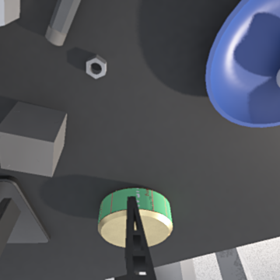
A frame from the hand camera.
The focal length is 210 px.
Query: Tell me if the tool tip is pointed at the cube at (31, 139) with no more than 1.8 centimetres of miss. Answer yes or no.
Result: No.
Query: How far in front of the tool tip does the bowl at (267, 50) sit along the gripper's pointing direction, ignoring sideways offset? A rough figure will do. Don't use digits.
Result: Eight centimetres.
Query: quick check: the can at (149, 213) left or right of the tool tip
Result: Right.
